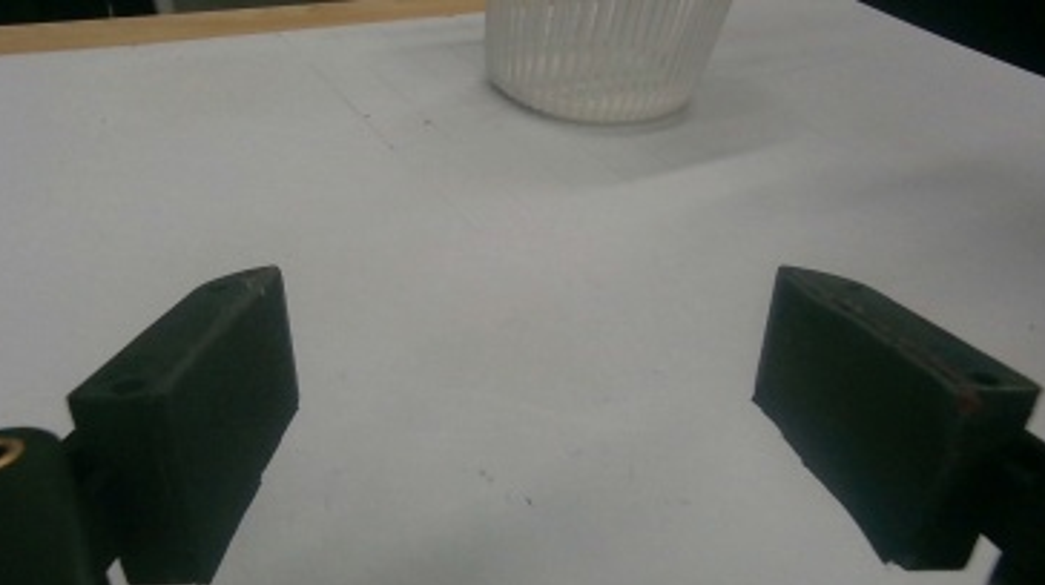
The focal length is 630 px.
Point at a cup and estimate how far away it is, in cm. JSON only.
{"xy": [607, 55], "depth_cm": 30.4}
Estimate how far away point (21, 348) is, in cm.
18.3
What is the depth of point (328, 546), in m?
0.15
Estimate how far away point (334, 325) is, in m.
0.21
